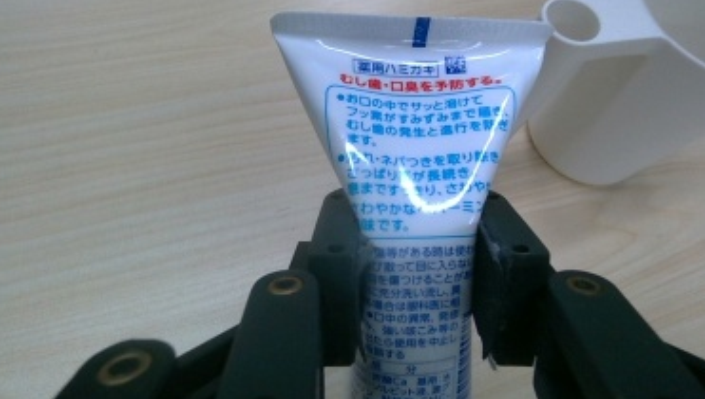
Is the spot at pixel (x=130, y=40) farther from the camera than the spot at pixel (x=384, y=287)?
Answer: yep
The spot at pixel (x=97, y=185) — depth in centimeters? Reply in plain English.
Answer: Measured from the camera, the spot at pixel (x=97, y=185) is 21 cm away.
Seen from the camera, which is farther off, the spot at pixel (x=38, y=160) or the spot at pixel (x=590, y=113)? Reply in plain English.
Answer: Depth comparison of the spot at pixel (x=38, y=160) and the spot at pixel (x=590, y=113): the farther is the spot at pixel (x=38, y=160).
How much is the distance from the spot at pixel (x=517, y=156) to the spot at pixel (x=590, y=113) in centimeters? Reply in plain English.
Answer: Measured in 3D, the distance from the spot at pixel (x=517, y=156) to the spot at pixel (x=590, y=113) is 5 cm.
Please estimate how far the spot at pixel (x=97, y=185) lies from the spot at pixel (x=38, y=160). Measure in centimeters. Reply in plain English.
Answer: As the crow flies, the spot at pixel (x=97, y=185) to the spot at pixel (x=38, y=160) is 3 cm.
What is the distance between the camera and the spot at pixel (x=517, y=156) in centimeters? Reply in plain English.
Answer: The spot at pixel (x=517, y=156) has a depth from the camera of 23 cm.
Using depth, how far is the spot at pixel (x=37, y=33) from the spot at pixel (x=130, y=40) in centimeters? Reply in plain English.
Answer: Straight-line distance, the spot at pixel (x=37, y=33) to the spot at pixel (x=130, y=40): 5 cm.
